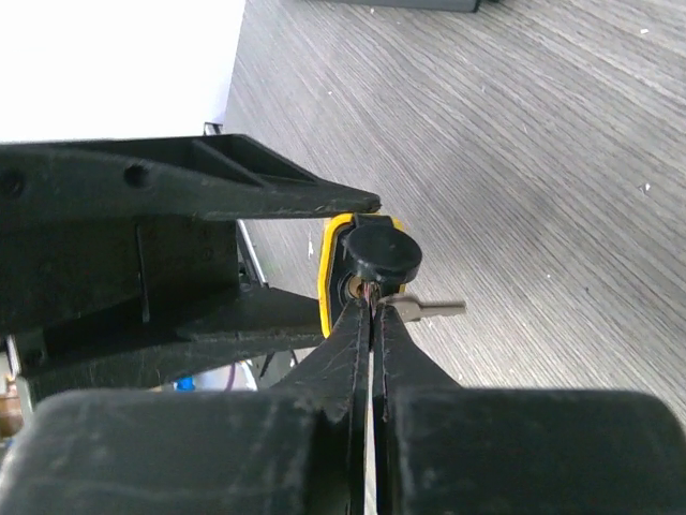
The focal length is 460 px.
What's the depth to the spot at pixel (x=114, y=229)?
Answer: Close to 17.8 centimeters.
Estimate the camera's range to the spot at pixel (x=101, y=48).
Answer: Somewhere near 59.1 centimeters.
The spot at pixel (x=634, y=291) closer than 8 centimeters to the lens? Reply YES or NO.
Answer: NO
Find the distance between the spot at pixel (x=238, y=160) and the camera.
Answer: Its depth is about 20.6 centimeters.
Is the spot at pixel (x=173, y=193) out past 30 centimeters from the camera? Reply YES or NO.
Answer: NO
